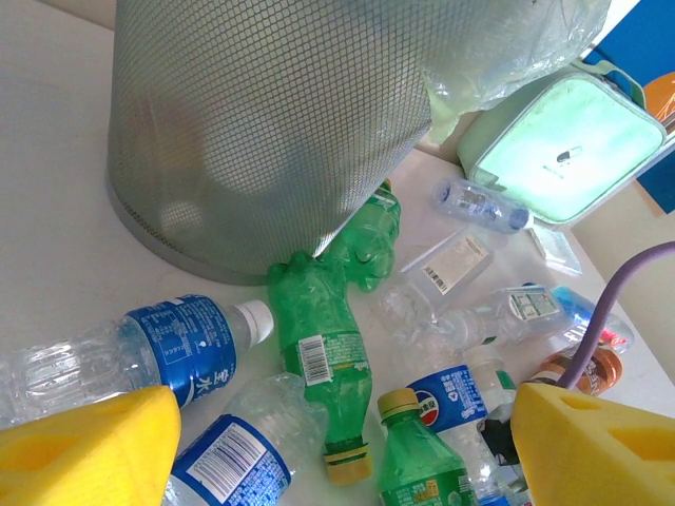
Input: Which direction, left or right, in the image should the white-capped bottle @ (x=181, y=343) be carried to place it onto the green bottle @ (x=320, y=336)?
[A] right
[B] left
Output: [A]
Input: Suppose a tracker confused the two and placed the green bottle @ (x=320, y=336) at the white-capped bottle @ (x=181, y=343)'s location. In the image, is its error toward the right or left?
[A] left
[B] right
Output: [A]
